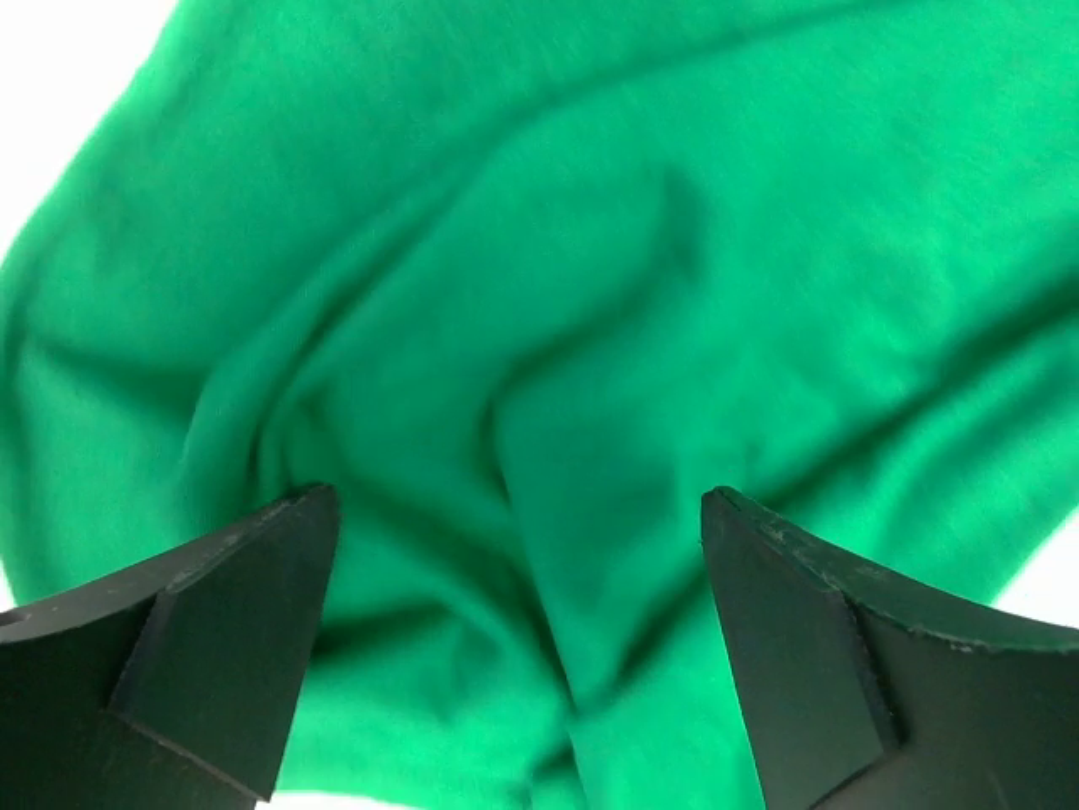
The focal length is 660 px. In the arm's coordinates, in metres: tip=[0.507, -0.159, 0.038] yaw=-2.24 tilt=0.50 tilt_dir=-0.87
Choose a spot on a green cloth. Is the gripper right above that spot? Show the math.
Green cloth: pixel (526, 274)
Spot straight below the gripper: (515, 466)
Offset right in the image: about 0.003 m
Offset up in the image: about 0.046 m
Image right, in the arm's axes = (cos(yaw), sin(yaw)) = (cos(-2.24), sin(-2.24)) = (-0.620, -0.784)
Image up, in the arm's axes = (-sin(yaw), cos(yaw)) = (0.784, -0.620)
Move = offset right * image right + offset up * image up = 0.003 * (-0.620, -0.784) + 0.046 * (0.784, -0.620) = (0.034, -0.031) m
New position = tip + move = (0.507, -0.159) + (0.034, -0.031) = (0.541, -0.190) m
Length of the move = sqrt(0.034^2 + (-0.031)^2) = 0.046 m
Lined up (within 0.02 m)? 0.046 >= 0.02, so no
